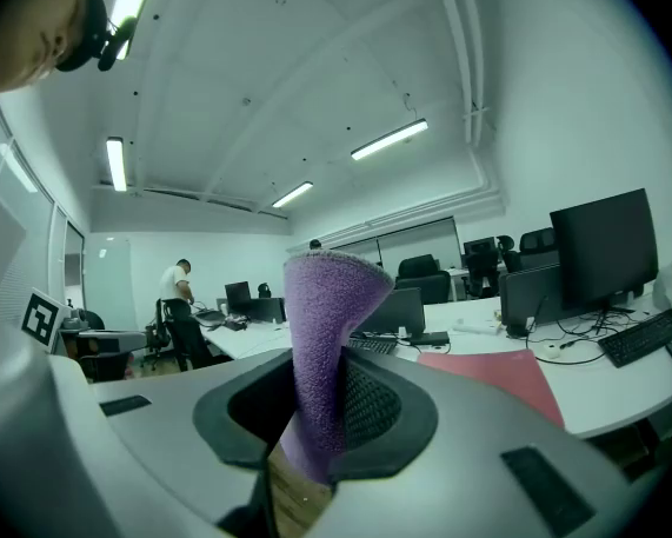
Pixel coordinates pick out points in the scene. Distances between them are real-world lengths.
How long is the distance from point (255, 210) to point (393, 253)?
377.2 centimetres

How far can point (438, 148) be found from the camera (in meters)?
2.762

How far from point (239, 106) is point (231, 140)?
0.687m

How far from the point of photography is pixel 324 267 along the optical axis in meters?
0.091

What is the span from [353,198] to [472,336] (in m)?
3.831

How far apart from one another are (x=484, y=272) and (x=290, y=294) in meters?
3.127

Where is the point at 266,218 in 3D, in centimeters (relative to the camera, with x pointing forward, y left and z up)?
(483.1, 201.8, 147.8)

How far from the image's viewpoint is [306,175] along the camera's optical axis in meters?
3.550

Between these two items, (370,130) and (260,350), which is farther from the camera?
(370,130)

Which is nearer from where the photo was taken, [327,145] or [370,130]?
[370,130]

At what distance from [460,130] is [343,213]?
303.0 cm

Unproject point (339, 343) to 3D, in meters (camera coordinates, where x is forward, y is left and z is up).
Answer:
(0.092, -0.002, -0.040)

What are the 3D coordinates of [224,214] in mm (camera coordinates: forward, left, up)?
(3803, 2760, 1335)

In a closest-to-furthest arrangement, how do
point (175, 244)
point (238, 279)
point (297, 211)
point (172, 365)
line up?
point (172, 365), point (175, 244), point (238, 279), point (297, 211)

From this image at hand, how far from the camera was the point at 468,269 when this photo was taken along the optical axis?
2410mm

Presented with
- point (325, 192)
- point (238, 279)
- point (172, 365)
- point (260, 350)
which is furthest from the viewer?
point (325, 192)

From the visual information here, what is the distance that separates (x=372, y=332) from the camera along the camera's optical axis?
1024 millimetres

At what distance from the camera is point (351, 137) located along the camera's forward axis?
8.814 feet

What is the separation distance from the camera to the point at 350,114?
2194 mm

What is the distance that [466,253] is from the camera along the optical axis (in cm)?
262.5

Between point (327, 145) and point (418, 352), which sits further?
point (327, 145)

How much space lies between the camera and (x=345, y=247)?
15.771 feet

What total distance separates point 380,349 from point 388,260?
3590 millimetres
